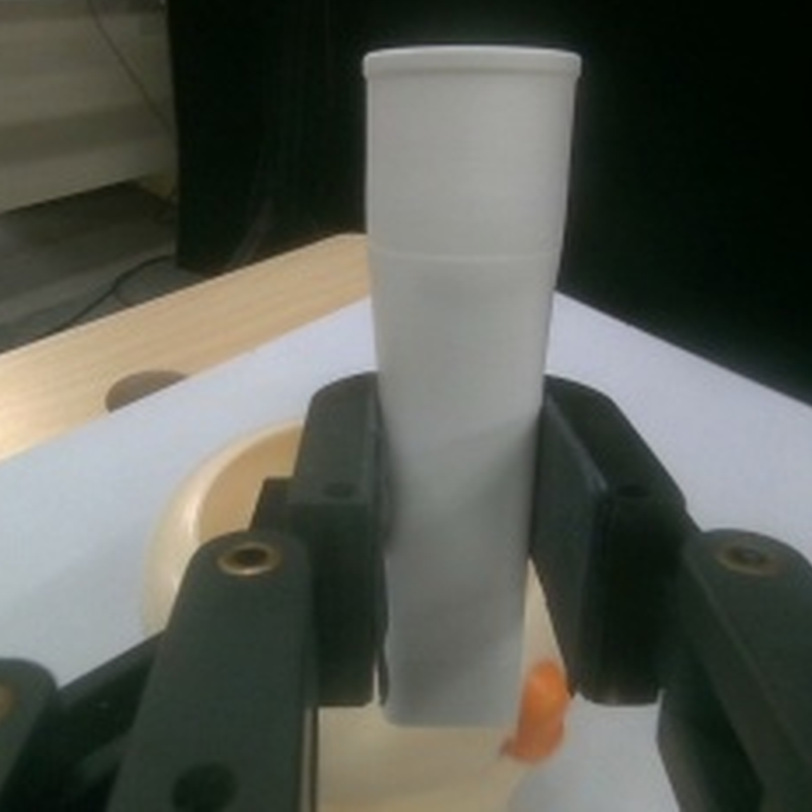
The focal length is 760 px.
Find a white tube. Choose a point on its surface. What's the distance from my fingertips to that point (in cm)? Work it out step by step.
Where the fingertips would meet: at (451, 435), depth ~ 11.2 cm
White tube: at (467, 348), depth ~ 8.6 cm
Forward = object depth - fingertip depth = 8.6 - 11.2 = -2.6 cm
Right of the fingertips ~ -0.1 cm
Down from the fingertips ~ -1.1 cm
Total distance = sqrt(forward**2 + right**2 + down**2) = sqrt((-2.6)**2 + (-0.1)**2 + (-1.1)**2) = 2.8 cm
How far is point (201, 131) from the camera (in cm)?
136.3
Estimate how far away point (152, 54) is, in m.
1.521
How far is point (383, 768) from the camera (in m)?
0.144
